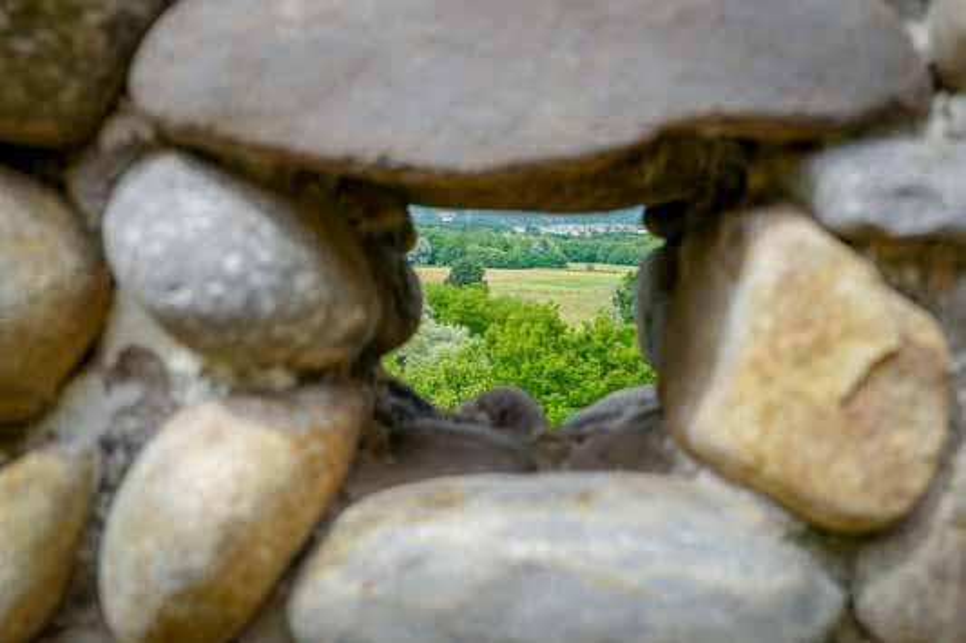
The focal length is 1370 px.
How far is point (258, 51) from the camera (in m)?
0.840
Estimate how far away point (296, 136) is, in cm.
83.2
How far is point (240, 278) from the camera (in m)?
0.833
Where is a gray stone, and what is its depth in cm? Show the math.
Location: (238, 267)
Endpoints: (111, 201), (372, 335)
Apparent size = √((372 − 111)² + (335 − 201)²) = 293 px
Real size ≈ 18.0 cm
Depth = focal length × real size ÷ apparent size = 1370 × 18.0 ÷ 293 = 84.2 cm
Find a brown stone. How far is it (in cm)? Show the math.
Location: (805, 370)
Endpoints: (696, 236), (910, 508)
Apparent size = √((910 − 696)² + (508 − 236)²) = 346 px
Real size ≈ 20.9 cm
Depth = focal length × real size ÷ apparent size = 1370 × 20.9 ÷ 346 = 82.8 cm
